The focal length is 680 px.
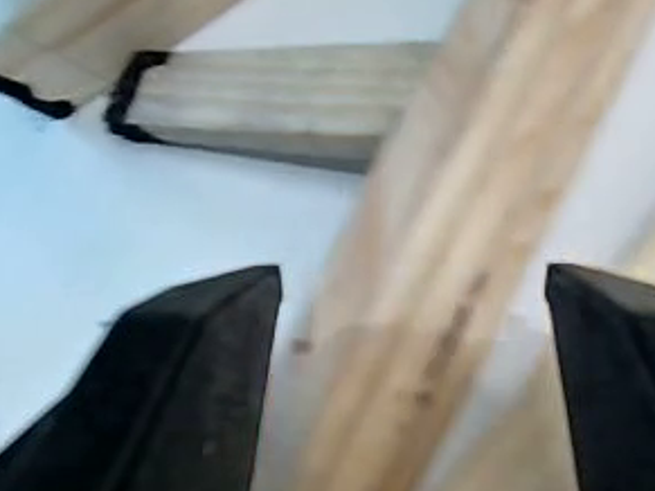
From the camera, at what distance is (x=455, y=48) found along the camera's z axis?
14.2 cm

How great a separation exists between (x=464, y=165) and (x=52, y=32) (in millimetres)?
167

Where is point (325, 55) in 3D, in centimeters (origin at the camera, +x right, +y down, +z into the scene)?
(0.0, -5.2, 18.8)

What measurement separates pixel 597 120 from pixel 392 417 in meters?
0.08

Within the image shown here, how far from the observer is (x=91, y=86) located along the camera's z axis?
0.25 m

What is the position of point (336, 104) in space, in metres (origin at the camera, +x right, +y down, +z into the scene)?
(0.003, -0.036, 0.176)

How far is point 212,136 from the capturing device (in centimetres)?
20.5

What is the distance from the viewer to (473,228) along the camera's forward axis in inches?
5.21

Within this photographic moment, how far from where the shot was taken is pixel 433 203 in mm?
128

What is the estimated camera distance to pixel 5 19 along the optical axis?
0.24 metres

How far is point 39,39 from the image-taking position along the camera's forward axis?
0.781 ft

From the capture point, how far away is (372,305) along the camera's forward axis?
0.12m

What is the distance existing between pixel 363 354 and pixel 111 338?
5.8cm

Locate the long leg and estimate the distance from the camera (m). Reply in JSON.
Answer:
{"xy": [496, 188], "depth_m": 0.134}
